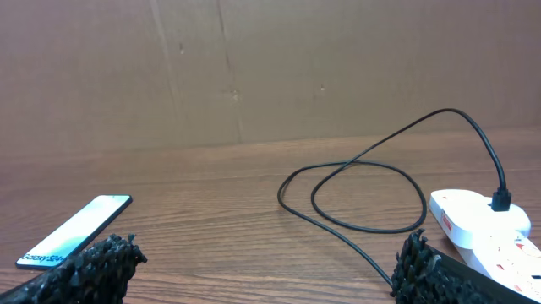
In a photo editor, should I drag the phone at pixel column 81, row 228 left or right to bring it horizontally closer to the plug at pixel column 502, row 194?
Right.
Would a rightward swipe starting at the phone at pixel column 81, row 228, as seen by the camera, head toward the plug at pixel column 502, row 194?
Yes.
If two balls were rolled at equal speed straight from the camera, one to the plug at pixel column 502, row 194 and one to the phone at pixel column 81, row 228, which object would be hit first, the plug at pixel column 502, row 194 or the phone at pixel column 81, row 228?
The plug.
After exchanging the positions of the phone at pixel column 81, row 228 and the plug at pixel column 502, row 194, would the camera see the plug at pixel column 502, row 194 as the nearer of the two?
No.
